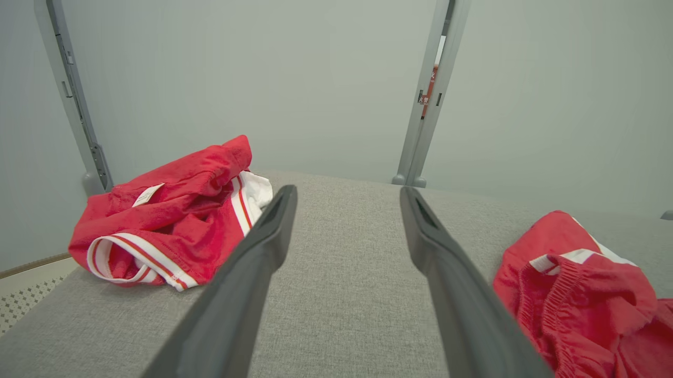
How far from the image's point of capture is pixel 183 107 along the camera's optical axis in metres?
0.733

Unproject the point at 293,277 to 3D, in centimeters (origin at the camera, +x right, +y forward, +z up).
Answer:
(-4.3, 25.5, -9.7)

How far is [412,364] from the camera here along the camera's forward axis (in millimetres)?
195

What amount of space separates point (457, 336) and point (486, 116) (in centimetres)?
79.2

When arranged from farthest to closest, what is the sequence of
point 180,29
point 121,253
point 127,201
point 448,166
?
point 448,166
point 180,29
point 127,201
point 121,253

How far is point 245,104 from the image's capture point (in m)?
0.723

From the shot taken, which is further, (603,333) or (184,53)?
(184,53)

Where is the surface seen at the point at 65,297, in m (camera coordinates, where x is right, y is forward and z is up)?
(-0.249, 0.219, -0.108)

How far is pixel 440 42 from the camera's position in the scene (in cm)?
64.2

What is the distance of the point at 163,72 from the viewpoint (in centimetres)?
69.0

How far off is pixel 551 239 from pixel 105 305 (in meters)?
0.460

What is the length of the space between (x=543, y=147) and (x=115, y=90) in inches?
49.59

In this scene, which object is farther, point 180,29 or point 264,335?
point 180,29

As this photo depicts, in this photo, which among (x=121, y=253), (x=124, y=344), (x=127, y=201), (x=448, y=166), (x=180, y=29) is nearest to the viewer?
(x=124, y=344)

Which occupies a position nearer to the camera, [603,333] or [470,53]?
[603,333]

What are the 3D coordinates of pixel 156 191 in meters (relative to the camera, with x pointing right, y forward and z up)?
(-0.196, 0.274, -0.013)

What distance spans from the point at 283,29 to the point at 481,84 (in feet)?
1.748

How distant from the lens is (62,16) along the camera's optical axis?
62.7 cm

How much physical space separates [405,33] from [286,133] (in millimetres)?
409

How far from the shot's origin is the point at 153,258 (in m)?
0.225

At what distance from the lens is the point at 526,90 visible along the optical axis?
0.675m

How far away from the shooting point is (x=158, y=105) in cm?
73.1

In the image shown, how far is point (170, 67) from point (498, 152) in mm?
963
